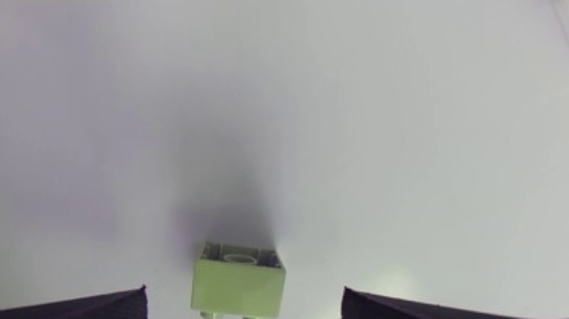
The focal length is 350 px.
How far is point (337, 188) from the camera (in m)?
0.147
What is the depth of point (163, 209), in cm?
14.5
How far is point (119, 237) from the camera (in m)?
0.146
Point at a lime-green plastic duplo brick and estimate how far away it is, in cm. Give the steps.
Pixel: (240, 272)
Opposite edges: (195, 277), (282, 289)
Size in pixels = sqrt((282 - 195)^2 + (289 - 277)^2) = 88 px
Real size ≈ 3.1 cm
Distance = focal length * real size / size in pixels = 350 * 3.1 / 88 = 12.3 cm
